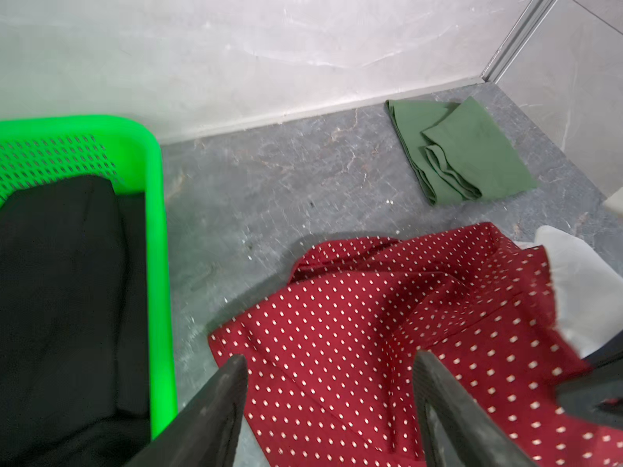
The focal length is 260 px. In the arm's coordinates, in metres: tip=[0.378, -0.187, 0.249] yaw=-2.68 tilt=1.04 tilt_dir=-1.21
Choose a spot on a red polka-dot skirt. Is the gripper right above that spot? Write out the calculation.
Red polka-dot skirt: at (451, 294)
Where the gripper would land: (295, 389)
Offset right in the image ≈ 0.170 m
Offset up in the image ≈ 0.088 m
Image right, in the arm's axes = (cos(yaw), sin(yaw)) = (cos(-2.68), sin(-2.68)) = (-0.895, -0.445)
Image up, in the arm's axes = (-sin(yaw), cos(yaw)) = (0.445, -0.895)
Move = offset right × image right + offset up × image up = 0.170 × (-0.895, -0.445) + 0.088 × (0.445, -0.895) = (-0.113, -0.154) m
Goal = tip + move = (0.378, -0.187) + (-0.113, -0.154) = (0.265, -0.341) m
Length of the move = √((-0.113)² + (-0.154)²) = 0.191 m
Lined up (within 0.02 m)? 0.191 ≥ 0.02, so no
